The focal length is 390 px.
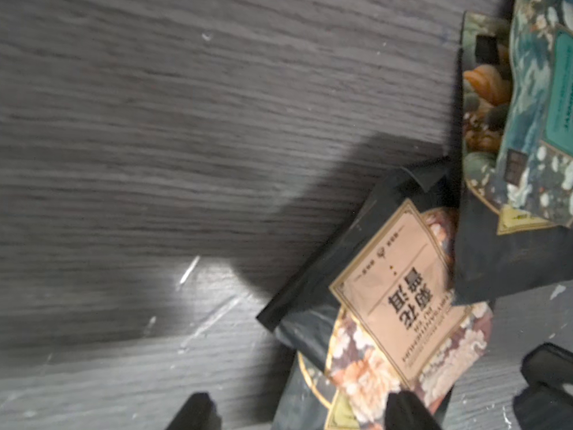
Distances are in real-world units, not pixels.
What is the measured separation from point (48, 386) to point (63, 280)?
28 mm

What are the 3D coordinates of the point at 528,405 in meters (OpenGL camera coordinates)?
(0.082, -0.060, -0.132)

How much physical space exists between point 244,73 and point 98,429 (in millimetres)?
100

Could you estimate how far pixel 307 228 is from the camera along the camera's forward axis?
0.385 ft

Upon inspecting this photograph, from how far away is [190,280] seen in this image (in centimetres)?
10.7

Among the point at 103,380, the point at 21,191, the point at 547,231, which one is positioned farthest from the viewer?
the point at 547,231

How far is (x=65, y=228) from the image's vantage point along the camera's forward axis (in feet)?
0.296

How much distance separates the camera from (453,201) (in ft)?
0.399

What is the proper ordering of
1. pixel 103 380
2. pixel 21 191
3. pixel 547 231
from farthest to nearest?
pixel 547 231 > pixel 103 380 > pixel 21 191

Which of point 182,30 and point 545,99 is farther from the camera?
point 545,99

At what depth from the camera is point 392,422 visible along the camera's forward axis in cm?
9.3

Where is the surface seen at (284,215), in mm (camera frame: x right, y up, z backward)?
(0, 0, -112)

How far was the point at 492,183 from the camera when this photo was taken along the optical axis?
0.111 metres

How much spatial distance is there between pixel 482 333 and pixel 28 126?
146 mm

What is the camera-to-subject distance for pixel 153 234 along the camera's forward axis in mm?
99

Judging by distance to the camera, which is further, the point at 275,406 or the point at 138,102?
the point at 275,406

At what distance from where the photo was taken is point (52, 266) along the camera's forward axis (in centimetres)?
9.2

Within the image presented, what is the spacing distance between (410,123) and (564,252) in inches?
3.00

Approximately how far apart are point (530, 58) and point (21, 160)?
136mm

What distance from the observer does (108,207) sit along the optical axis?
3.64 inches

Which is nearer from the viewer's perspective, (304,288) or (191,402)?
(191,402)

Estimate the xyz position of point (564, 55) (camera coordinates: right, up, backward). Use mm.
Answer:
(86, 46, -116)

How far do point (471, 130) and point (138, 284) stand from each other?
4.24 inches
